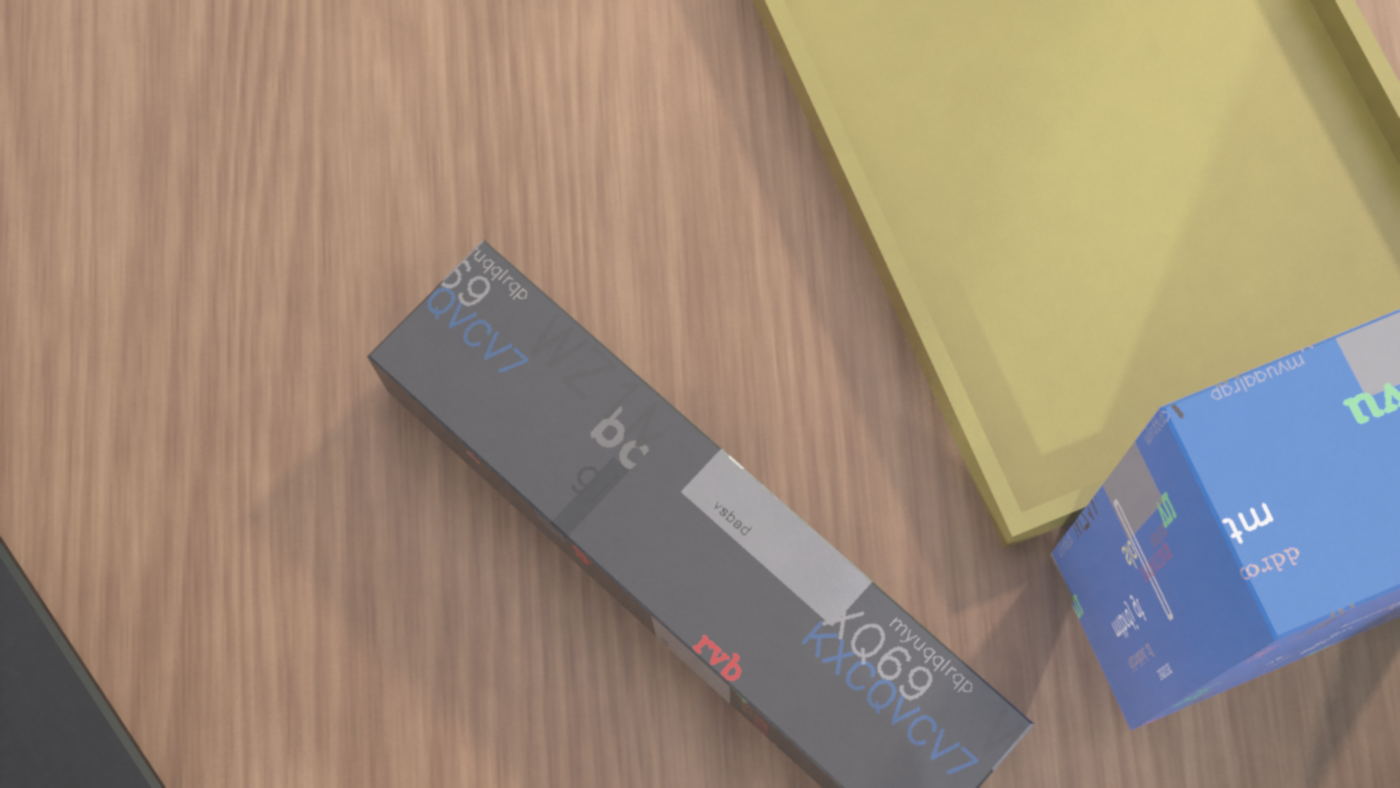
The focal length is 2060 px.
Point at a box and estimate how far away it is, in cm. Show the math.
Position in the image: (690, 539)
Endpoints: (634, 616), (755, 478)
Span in pixels = sqrt((755 - 634)^2 + (616 - 478)^2) = 184 px
Physical span: about 5.1 cm
Depth = focal length * physical span / span in pixels = 2060 * 5.1 / 184 = 57.1 cm
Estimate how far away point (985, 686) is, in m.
0.55
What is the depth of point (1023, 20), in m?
0.64
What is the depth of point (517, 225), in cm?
63.2
